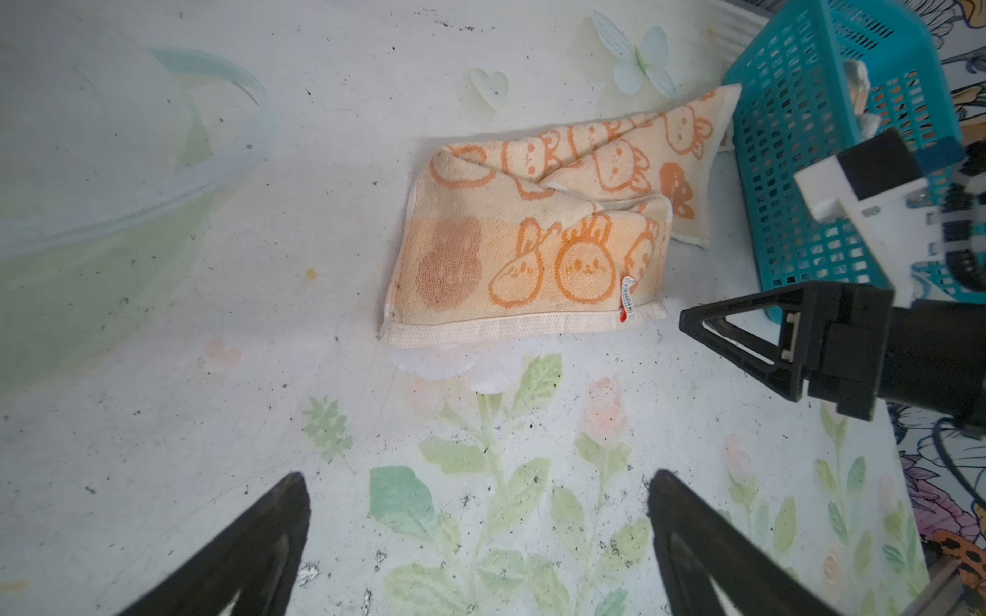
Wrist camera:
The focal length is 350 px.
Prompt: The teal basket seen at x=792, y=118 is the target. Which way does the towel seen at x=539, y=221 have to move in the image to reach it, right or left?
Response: Right.

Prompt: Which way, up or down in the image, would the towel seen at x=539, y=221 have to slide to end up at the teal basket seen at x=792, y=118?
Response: Up.

